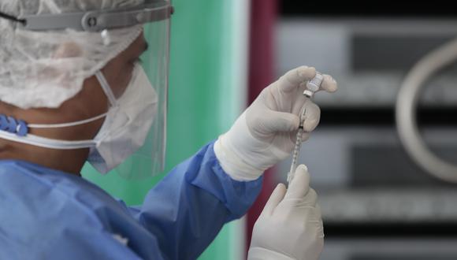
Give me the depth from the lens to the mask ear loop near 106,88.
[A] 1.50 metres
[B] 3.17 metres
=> [A]
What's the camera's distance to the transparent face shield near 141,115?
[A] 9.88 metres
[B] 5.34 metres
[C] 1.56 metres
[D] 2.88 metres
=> [C]
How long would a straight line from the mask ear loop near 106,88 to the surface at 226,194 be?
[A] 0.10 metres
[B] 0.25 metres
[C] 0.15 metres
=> [B]
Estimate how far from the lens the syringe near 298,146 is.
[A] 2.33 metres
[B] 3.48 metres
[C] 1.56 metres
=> [C]
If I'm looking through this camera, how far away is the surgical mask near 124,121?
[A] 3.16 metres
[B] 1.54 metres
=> [B]
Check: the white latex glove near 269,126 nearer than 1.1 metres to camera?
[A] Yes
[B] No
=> [B]
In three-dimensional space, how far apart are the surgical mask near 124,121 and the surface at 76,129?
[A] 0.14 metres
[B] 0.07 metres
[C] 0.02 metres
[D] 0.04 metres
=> [B]
